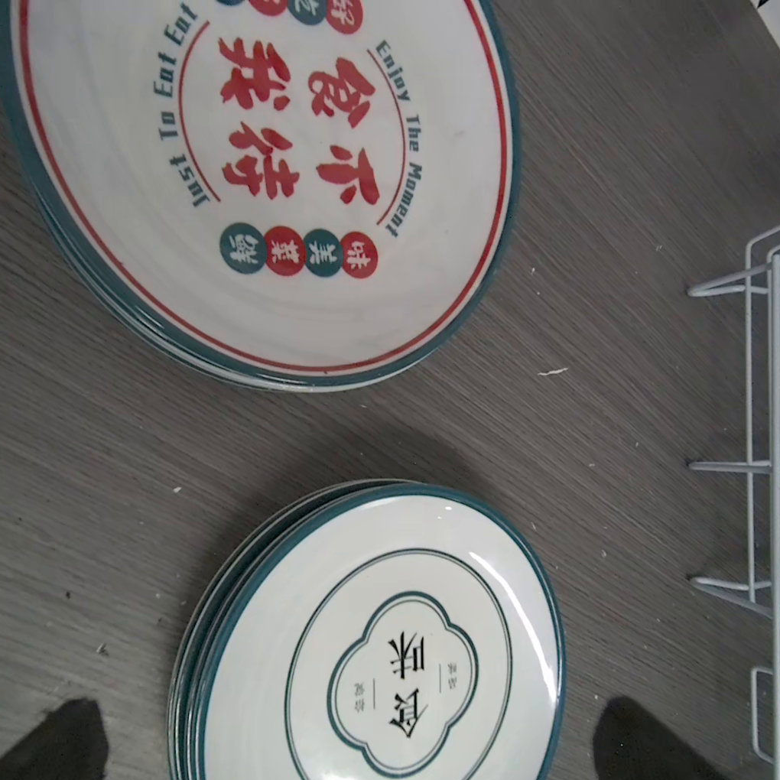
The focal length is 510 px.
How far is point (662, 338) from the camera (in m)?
0.34
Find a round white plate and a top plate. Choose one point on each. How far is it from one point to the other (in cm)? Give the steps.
Round white plate: pixel (378, 699), depth ≈ 21.6 cm
Top plate: pixel (265, 154), depth ≈ 19.8 cm
Offset in the image plane ≈ 21.0 cm
Depth offset = 21.6 - 19.8 = 1.8 cm
Total distance = √(offset in the image plane² + depth offset²) = √(21.0² + 1.8²) = 21.1 cm
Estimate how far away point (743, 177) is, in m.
0.38
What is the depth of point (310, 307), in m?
0.20
